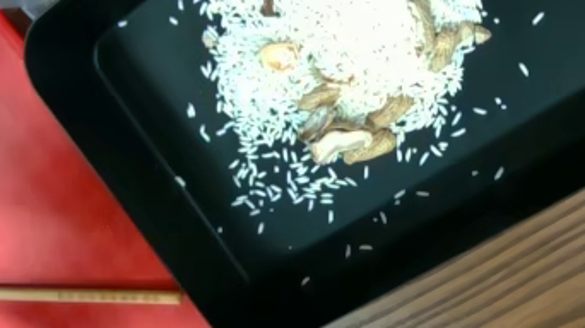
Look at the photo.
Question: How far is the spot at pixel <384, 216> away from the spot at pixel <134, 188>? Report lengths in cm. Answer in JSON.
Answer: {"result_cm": 12.4}

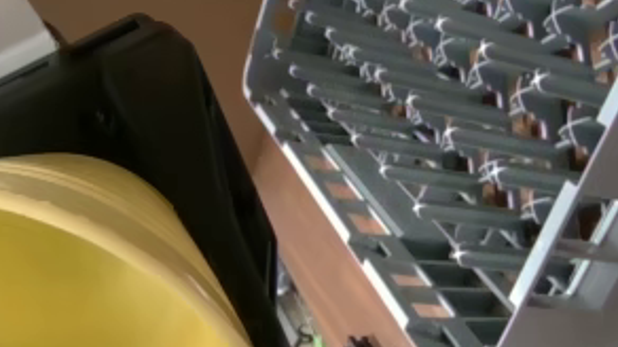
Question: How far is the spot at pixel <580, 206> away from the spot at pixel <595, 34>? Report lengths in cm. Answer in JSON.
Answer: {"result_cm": 16.2}

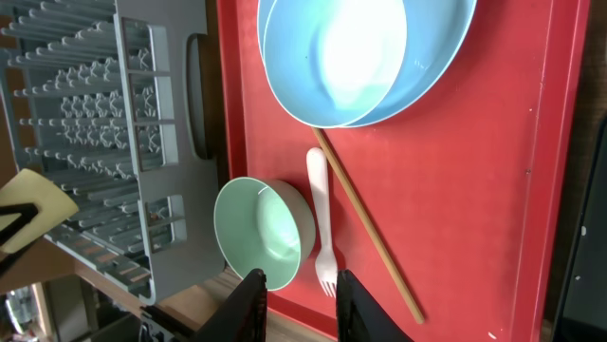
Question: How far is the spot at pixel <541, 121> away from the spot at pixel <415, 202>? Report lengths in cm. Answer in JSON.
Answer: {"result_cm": 10.3}

